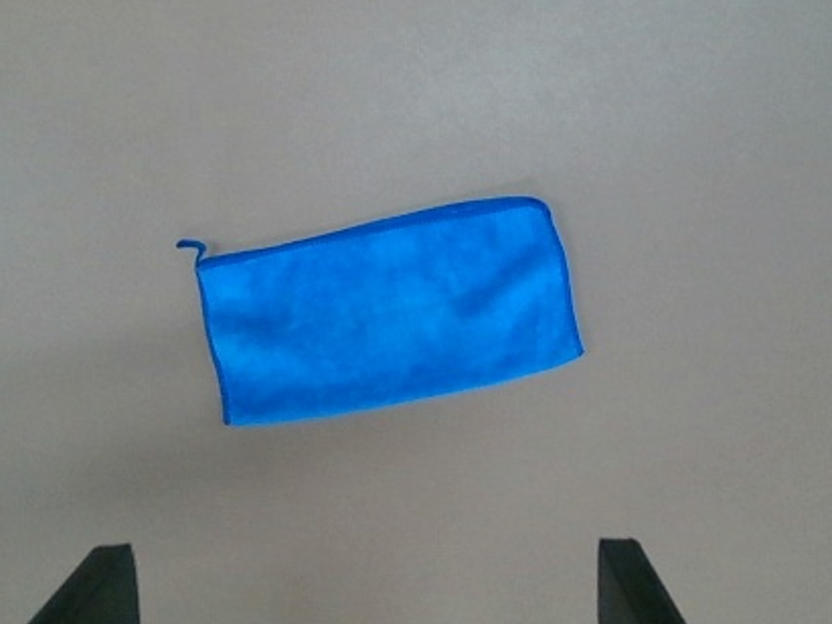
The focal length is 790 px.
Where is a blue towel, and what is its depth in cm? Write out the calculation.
Pixel: (444, 298)
Edge pixels: (208, 335), (566, 284)
Size in the image = sqrt((566 - 208)**2 + (335 - 284)**2) = 362 px
Real size ~ 29.4 cm
Distance = focal length * real size / size in the image = 790 * 29.4 / 362 = 64.2 cm
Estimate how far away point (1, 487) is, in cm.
65.3
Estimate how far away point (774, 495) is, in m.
0.658
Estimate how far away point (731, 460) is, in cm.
65.4
